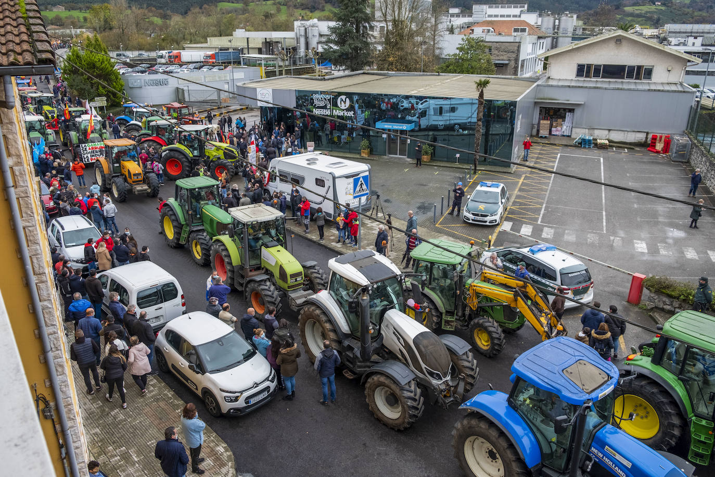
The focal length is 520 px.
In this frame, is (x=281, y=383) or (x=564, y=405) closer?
(x=564, y=405)

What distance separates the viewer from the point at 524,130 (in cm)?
3244

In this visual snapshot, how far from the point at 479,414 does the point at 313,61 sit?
72.2 metres

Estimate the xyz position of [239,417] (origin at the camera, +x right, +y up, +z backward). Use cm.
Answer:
(-219, -332, -960)

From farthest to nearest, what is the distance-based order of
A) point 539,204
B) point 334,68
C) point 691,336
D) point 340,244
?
point 334,68 > point 539,204 > point 340,244 > point 691,336

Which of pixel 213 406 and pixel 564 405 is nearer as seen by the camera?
pixel 564 405

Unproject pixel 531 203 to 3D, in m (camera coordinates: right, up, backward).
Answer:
(7.70, 1.56, -22.92)

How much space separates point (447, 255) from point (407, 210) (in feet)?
32.8

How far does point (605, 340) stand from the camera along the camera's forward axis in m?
10.7

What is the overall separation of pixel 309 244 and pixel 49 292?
1223 cm

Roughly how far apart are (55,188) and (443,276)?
15.4 m

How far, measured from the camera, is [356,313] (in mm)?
9938

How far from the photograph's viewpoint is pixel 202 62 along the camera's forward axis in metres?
69.6

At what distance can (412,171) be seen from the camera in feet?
90.8

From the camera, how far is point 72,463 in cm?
526

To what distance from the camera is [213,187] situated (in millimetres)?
16250

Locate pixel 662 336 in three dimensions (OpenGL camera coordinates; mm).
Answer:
(4965, -1599, -8422)

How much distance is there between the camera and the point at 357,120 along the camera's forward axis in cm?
3097

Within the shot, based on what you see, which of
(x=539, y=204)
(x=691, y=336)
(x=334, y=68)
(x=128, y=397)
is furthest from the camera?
(x=334, y=68)

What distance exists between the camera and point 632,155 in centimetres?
3225

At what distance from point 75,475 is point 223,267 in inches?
373

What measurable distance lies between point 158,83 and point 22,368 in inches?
1947

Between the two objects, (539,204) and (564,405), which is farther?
(539,204)
